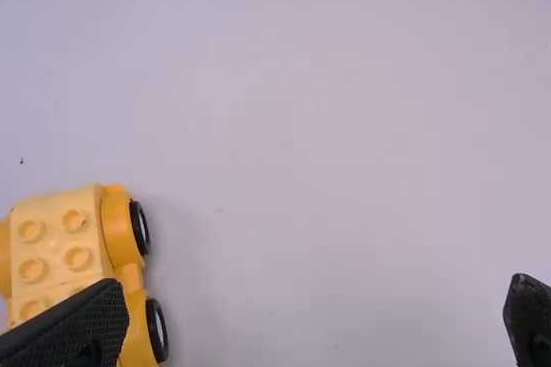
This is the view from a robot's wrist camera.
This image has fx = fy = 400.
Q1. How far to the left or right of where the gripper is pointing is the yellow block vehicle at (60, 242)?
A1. Left by 102 millimetres

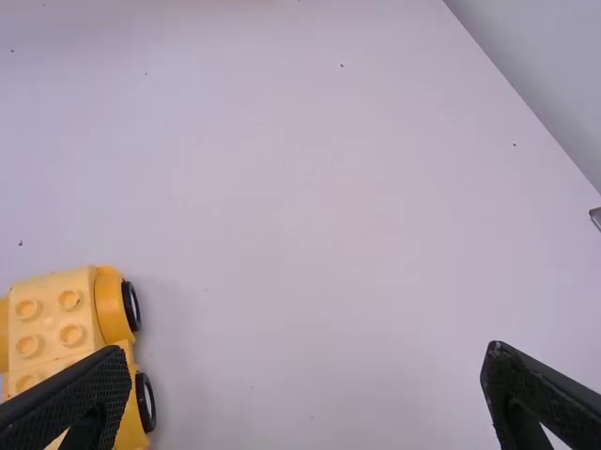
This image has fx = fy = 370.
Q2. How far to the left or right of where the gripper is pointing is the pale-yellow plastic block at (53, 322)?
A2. Left by 108 millimetres

